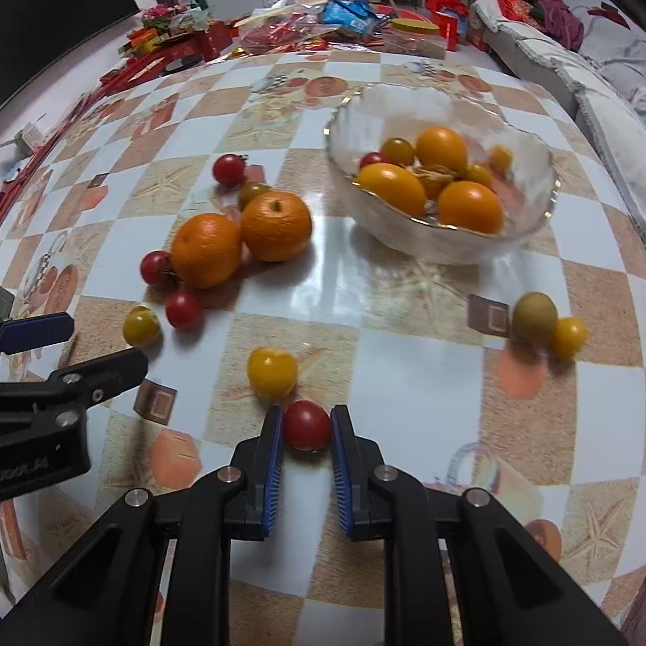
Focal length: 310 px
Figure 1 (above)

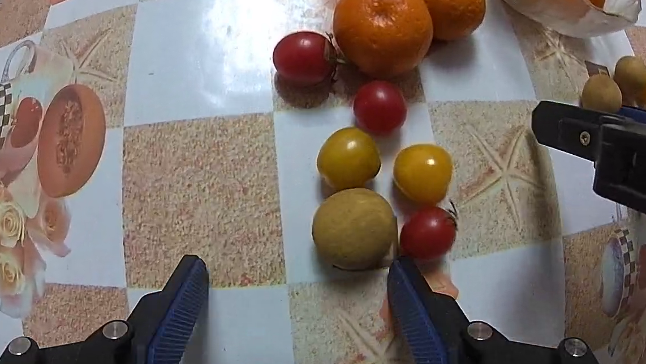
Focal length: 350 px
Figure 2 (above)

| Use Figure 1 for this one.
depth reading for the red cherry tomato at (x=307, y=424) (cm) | 11.4 |
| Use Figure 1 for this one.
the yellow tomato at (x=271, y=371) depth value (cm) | 12.2 |
